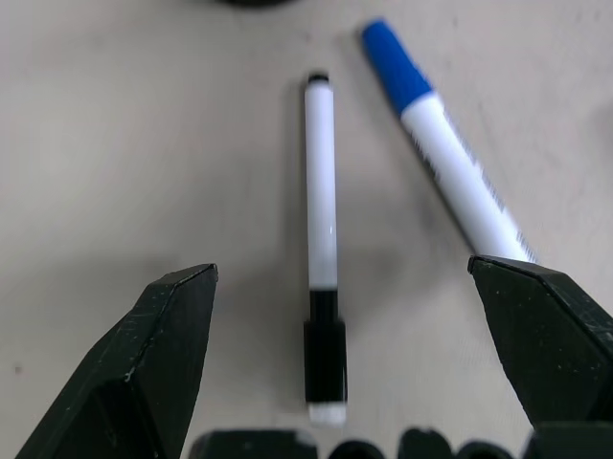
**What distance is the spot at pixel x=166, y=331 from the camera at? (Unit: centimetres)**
approximately 6.9 cm

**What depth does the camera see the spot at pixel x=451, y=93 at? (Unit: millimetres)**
approximately 134 mm

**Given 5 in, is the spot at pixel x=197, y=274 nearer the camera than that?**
yes

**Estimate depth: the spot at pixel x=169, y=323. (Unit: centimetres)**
approximately 7.1 cm

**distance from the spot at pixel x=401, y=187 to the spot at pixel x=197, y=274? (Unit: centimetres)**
approximately 7.4 cm

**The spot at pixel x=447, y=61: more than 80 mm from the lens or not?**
yes

